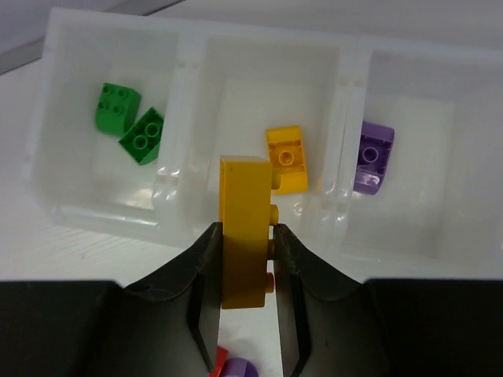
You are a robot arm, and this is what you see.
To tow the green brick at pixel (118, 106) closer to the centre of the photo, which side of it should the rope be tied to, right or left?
right

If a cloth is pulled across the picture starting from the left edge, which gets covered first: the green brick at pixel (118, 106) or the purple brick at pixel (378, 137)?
the green brick

